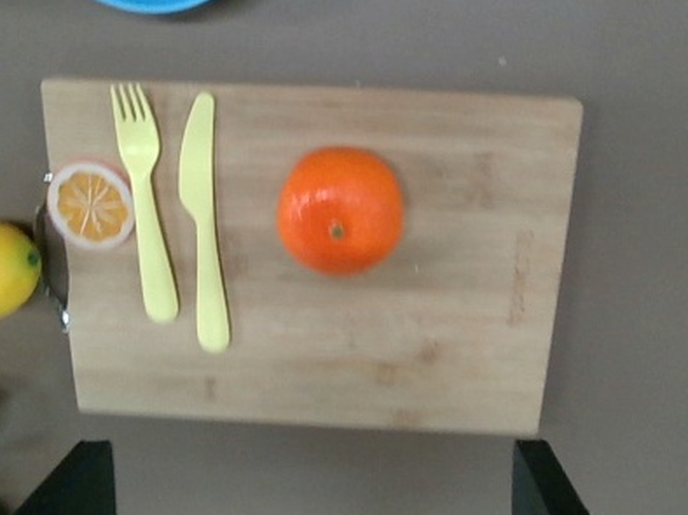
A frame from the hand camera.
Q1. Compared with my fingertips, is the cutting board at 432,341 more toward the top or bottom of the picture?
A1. top

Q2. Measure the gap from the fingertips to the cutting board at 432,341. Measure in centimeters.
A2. 30.0 centimeters

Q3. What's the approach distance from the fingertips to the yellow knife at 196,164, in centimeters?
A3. 26.3 centimeters

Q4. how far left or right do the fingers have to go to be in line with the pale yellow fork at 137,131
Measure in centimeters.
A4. left: 12.5 centimeters

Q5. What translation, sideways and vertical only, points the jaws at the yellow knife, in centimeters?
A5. left: 9.1 centimeters, up: 6.1 centimeters

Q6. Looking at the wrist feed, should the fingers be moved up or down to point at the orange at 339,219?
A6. up

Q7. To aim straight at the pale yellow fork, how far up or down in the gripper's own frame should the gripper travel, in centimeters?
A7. up: 8.1 centimeters

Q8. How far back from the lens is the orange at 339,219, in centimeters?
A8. 37.1 centimeters

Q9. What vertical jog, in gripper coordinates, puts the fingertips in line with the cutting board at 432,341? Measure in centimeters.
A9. down: 5.9 centimeters

